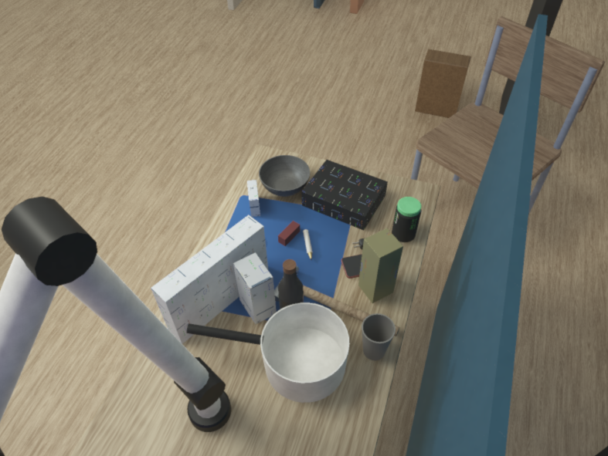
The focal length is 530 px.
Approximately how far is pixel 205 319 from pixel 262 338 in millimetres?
209

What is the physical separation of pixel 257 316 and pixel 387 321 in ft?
1.063

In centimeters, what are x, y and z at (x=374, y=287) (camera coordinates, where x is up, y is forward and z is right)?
(-15.0, 133.3, 17.7)

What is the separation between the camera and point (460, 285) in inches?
55.55

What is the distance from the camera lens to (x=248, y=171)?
1712mm

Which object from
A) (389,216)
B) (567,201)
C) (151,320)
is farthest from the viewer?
(567,201)

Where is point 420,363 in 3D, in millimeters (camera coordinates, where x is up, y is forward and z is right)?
(-515, 2018, 444)

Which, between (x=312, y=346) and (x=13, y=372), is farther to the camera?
(x=312, y=346)

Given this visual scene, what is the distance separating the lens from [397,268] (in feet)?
4.329

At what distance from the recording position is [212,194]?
260.2cm

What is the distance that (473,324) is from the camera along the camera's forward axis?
0.964m

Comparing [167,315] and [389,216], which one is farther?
[389,216]

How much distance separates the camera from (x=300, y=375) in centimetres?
125.8

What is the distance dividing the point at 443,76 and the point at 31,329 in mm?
2573

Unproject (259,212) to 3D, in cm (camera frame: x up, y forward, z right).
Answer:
(4.6, 157.6, -13.3)

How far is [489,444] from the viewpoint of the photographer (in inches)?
23.44

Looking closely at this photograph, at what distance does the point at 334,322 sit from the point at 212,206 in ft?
4.684

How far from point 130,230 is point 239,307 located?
1264 millimetres

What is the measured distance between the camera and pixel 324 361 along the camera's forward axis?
1.280 m

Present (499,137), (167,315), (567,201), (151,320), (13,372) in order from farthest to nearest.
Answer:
1. (567,201)
2. (499,137)
3. (167,315)
4. (151,320)
5. (13,372)

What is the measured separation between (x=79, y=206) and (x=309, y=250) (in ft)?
5.061

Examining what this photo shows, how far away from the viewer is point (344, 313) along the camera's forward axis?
1370 millimetres
